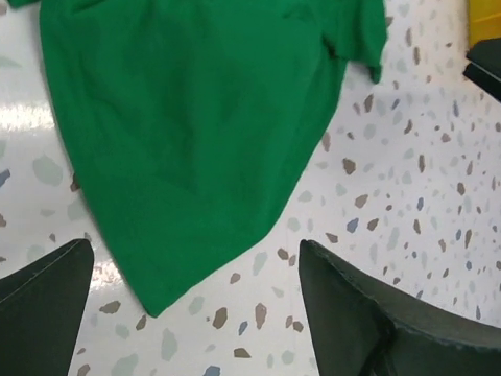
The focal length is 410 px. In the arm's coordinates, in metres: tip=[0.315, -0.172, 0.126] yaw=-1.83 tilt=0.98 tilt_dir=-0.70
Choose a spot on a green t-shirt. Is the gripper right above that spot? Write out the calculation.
Green t-shirt: pixel (199, 44)
Spot straight below the gripper: (95, 221)
Offset right in the image ≈ 0.046 m
Offset up in the image ≈ 0.104 m
Image right, in the arm's axes = (cos(yaw), sin(yaw)) = (cos(-1.83), sin(-1.83)) = (-0.256, -0.967)
Image up, in the arm's axes = (-sin(yaw), cos(yaw)) = (0.967, -0.256)
Move = offset right × image right + offset up × image up = 0.046 × (-0.256, -0.967) + 0.104 × (0.967, -0.256) = (0.089, -0.071) m
Target = tip + move = (0.315, -0.172) + (0.089, -0.071) = (0.404, -0.243) m
Length of the move = √(0.089² + (-0.071)²) = 0.114 m
Lined up (within 0.02 m)? 0.114 ≥ 0.02, so no
